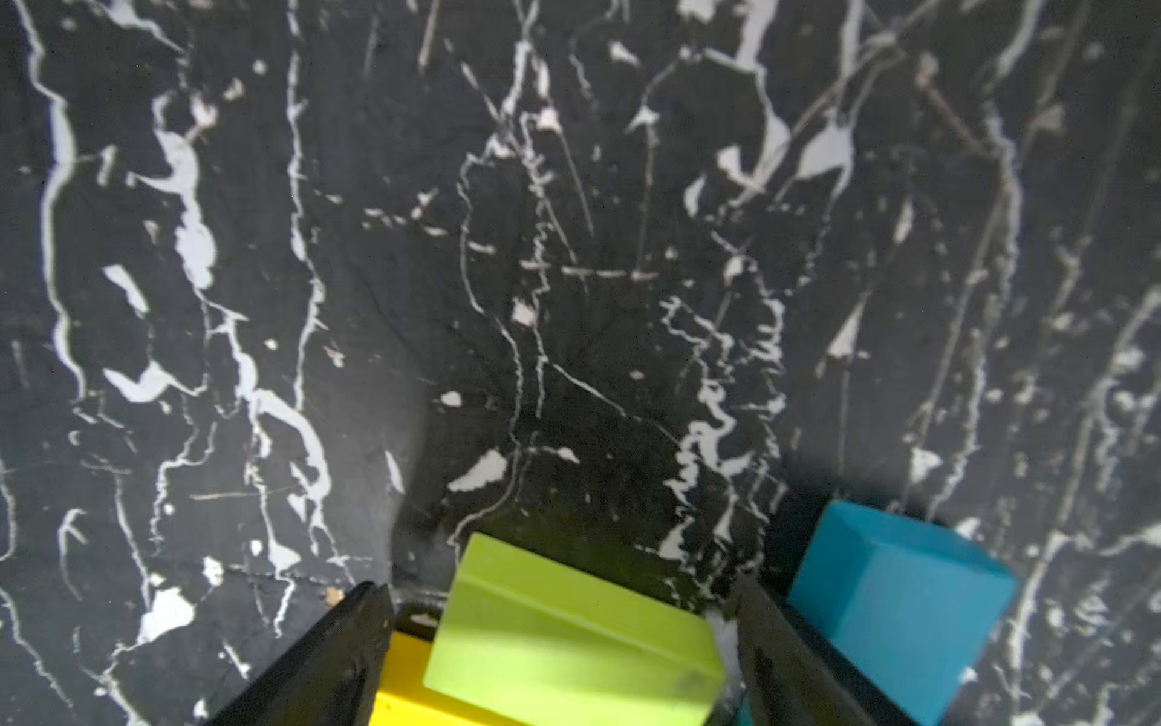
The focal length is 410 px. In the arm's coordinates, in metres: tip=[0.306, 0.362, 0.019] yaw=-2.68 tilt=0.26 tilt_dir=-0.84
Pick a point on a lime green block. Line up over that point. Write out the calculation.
Lime green block: pixel (572, 641)
Going straight down, the gripper lands at: (568, 599)
Offset right in the picture ≈ 0.002 m
Offset up in the picture ≈ -0.001 m
Picture right, in the arm's axes = (cos(yaw), sin(yaw)) = (cos(-2.68), sin(-2.68)) = (-0.895, -0.445)
Picture up, in the arm's axes = (-sin(yaw), cos(yaw)) = (0.445, -0.895)
Move = offset right * picture right + offset up * picture up = 0.002 * (-0.895, -0.445) + (-0.001) * (0.445, -0.895) = (-0.002, 0.000) m
Goal = tip + move = (0.306, 0.362) + (-0.002, 0.000) = (0.304, 0.362) m
Length of the move = sqrt((-0.002)^2 + 0.000^2) = 0.002 m
Lined up before moving (within 0.02 m)? 0.002 < 0.02, so yes
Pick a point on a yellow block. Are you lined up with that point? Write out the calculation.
Yellow block: pixel (401, 691)
Going straight down, the gripper lands at: (568, 599)
Offset right in the picture ≈ -0.038 m
Offset up in the picture ≈ -0.017 m
Picture right, in the arm's axes = (cos(yaw), sin(yaw)) = (cos(-2.68), sin(-2.68)) = (-0.895, -0.445)
Picture up, in the arm's axes = (-sin(yaw), cos(yaw)) = (0.445, -0.895)
Move = offset right * picture right + offset up * picture up = -0.038 * (-0.895, -0.445) + (-0.017) * (0.445, -0.895) = (0.026, 0.032) m
Goal = tip + move = (0.306, 0.362) + (0.026, 0.032) = (0.332, 0.394) m
Length of the move = sqrt(0.026^2 + 0.032^2) = 0.041 m
Lined up (within 0.02 m)? 0.041 >= 0.02, so no
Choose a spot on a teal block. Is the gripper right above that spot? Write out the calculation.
Teal block: pixel (899, 604)
Going straight down, the gripper lands at: (568, 599)
Offset right in the picture ≈ 0.061 m
Offset up in the picture ≈ 0.015 m
Picture right, in the arm's axes = (cos(yaw), sin(yaw)) = (cos(-2.68), sin(-2.68)) = (-0.895, -0.445)
Picture up, in the arm's axes = (-sin(yaw), cos(yaw)) = (0.445, -0.895)
Move = offset right * picture right + offset up * picture up = 0.061 * (-0.895, -0.445) + 0.015 * (0.445, -0.895) = (-0.048, -0.041) m
Goal = tip + move = (0.306, 0.362) + (-0.048, -0.041) = (0.258, 0.321) m
Length of the move = sqrt((-0.048)^2 + (-0.041)^2) = 0.063 m
Lined up (within 0.02 m)? 0.063 >= 0.02, so no
